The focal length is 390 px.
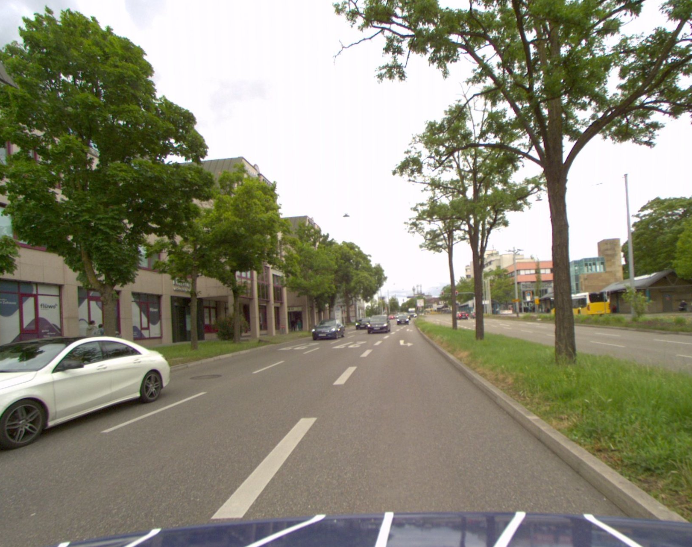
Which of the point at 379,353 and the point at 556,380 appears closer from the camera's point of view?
the point at 556,380

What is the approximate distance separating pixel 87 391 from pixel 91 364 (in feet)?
2.25

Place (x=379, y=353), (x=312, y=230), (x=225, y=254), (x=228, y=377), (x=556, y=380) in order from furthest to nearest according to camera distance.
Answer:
(x=312, y=230), (x=225, y=254), (x=379, y=353), (x=228, y=377), (x=556, y=380)

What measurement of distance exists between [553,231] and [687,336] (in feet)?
54.4

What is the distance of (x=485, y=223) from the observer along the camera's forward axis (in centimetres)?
1746

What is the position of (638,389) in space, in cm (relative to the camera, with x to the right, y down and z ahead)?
(446, 173, 526)

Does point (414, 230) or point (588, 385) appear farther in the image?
point (414, 230)

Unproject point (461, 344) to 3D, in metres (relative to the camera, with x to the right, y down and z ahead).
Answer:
(4.81, 2.89, 15.25)

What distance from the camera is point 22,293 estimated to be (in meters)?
19.7

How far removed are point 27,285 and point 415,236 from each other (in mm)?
18221

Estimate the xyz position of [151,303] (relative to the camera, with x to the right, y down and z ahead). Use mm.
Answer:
(-12771, 2156, 27809)

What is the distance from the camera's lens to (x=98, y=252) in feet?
44.2

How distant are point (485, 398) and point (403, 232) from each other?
504 inches

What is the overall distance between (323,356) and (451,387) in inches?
369

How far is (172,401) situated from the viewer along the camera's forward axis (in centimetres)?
878

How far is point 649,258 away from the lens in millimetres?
38380

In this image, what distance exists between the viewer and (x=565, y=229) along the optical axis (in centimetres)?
829

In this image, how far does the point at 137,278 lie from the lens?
14.4 metres

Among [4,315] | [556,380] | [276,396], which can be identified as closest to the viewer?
[556,380]

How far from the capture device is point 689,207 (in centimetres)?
3537

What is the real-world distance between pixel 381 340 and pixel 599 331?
47.5 feet

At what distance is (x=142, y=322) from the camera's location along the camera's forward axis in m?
26.6

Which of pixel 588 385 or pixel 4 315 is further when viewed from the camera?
pixel 4 315
